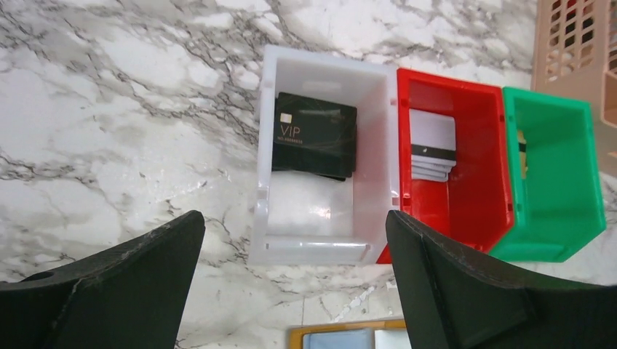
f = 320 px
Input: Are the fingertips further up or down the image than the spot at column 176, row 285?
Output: Up.
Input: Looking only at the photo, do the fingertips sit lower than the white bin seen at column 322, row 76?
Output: Yes.
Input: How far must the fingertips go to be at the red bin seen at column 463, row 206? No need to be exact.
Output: Roughly 26 centimetres.
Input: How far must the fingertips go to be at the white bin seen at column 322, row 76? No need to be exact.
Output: Roughly 18 centimetres.
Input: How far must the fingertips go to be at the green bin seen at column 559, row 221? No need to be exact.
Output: Roughly 36 centimetres.
